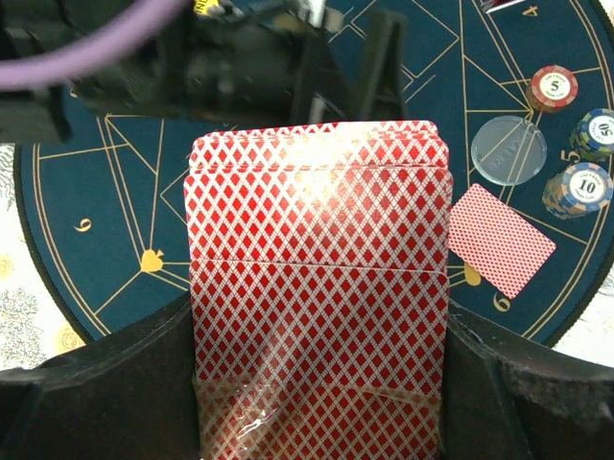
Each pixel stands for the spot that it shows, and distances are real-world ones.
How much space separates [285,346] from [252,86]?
0.16 metres

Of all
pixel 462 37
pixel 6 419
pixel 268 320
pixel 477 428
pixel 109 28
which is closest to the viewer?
pixel 6 419

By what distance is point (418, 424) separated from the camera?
0.10 m

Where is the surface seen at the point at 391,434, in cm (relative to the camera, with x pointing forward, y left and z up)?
(9.9, -2.1, -5.0)

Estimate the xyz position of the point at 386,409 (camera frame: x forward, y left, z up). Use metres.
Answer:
(0.099, -0.019, -0.044)

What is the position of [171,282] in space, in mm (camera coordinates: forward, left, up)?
(380, 124, -48)

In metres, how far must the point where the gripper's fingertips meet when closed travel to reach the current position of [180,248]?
0.26

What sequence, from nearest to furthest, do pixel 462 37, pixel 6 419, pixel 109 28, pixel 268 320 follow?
pixel 6 419
pixel 268 320
pixel 109 28
pixel 462 37

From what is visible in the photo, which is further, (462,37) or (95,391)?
(462,37)

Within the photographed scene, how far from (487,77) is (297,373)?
0.38 meters

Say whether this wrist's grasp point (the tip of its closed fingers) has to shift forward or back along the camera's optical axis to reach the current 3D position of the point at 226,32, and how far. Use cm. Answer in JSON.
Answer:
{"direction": "forward", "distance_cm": 6.1}

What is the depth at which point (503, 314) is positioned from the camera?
345mm

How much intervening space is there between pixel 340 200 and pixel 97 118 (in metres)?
0.40

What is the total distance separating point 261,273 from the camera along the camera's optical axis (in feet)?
0.33

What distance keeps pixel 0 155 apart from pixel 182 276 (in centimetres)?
23.7

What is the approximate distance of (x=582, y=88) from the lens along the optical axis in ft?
1.23

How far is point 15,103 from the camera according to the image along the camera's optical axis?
182 mm

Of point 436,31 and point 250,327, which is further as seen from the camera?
point 436,31

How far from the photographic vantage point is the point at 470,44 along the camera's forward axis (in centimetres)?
39.4

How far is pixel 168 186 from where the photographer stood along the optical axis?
39.7 cm

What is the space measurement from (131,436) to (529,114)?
40.9cm

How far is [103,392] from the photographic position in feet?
0.21

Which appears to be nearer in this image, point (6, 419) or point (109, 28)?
point (6, 419)

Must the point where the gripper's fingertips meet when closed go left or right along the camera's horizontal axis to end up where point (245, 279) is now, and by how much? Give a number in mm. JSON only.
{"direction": "left", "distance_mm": 17}

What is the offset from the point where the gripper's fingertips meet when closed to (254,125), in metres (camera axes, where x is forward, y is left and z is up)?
(0.092, 0.032, 0.081)

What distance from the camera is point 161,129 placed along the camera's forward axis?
0.41m

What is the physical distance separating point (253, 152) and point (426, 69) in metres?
0.35
